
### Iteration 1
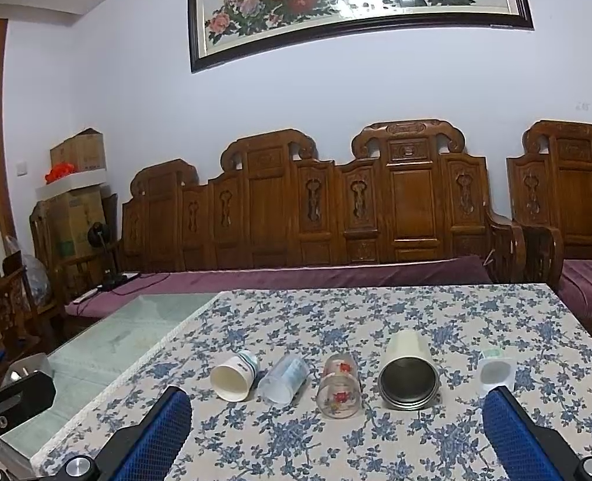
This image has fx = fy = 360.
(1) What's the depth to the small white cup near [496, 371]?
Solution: I'd estimate 45 cm.
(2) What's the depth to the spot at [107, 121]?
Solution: Depth: 218 cm.

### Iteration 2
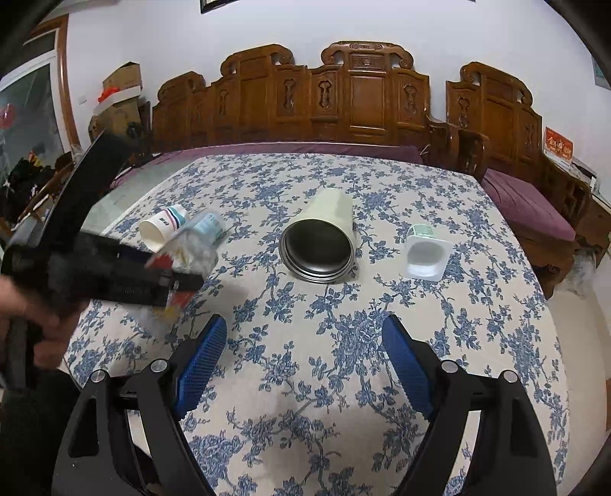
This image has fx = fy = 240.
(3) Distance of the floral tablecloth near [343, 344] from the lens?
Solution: Approximately 23 cm.
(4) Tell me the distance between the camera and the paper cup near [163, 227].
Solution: Depth: 34 cm.
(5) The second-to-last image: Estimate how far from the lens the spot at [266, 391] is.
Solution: Approximately 55 cm.
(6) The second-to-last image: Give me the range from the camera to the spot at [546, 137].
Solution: Around 132 cm.
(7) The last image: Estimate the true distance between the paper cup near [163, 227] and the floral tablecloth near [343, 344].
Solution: Best guess: 33 cm.
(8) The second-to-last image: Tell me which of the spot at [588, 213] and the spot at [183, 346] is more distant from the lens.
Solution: The spot at [588, 213] lies farther out.
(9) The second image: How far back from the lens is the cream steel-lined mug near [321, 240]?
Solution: Close to 30 cm.
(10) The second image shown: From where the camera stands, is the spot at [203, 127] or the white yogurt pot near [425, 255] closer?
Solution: The white yogurt pot near [425, 255] is nearer the lens.
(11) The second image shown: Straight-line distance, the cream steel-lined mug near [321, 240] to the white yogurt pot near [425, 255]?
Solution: About 14 cm.
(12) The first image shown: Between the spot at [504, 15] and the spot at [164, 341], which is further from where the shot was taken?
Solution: I'd go with the spot at [504, 15].
